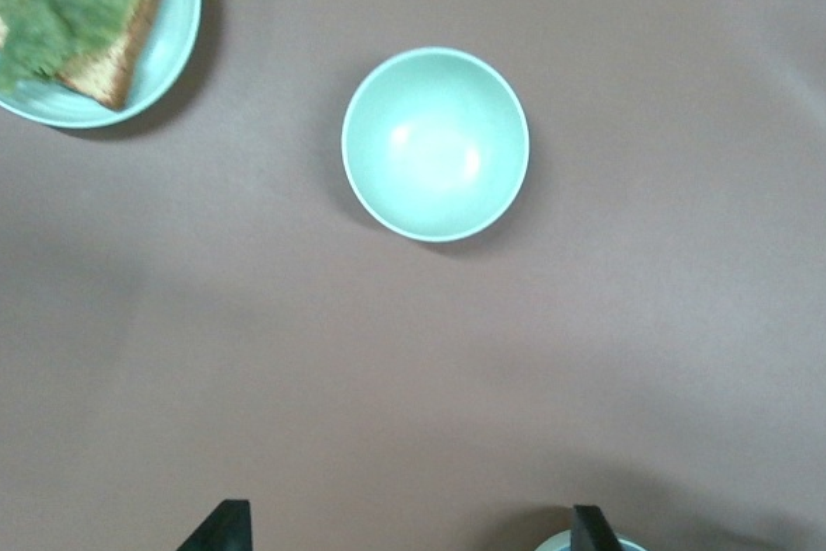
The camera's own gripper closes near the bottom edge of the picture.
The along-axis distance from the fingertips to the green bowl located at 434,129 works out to 28.9 cm.
